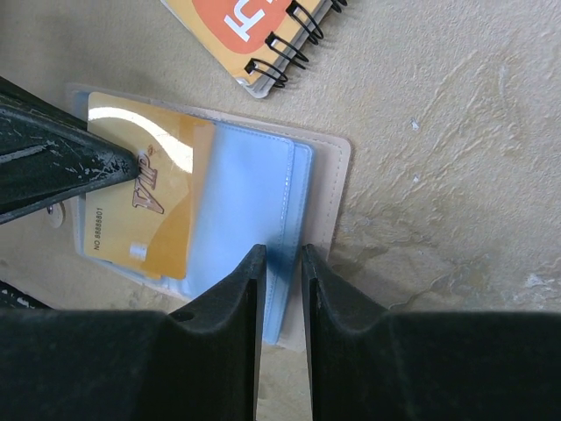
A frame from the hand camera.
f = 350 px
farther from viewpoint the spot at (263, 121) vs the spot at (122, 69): the spot at (122, 69)
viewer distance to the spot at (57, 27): 0.180 m
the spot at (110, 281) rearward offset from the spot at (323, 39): 0.089 m
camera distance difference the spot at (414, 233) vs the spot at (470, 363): 0.104 m
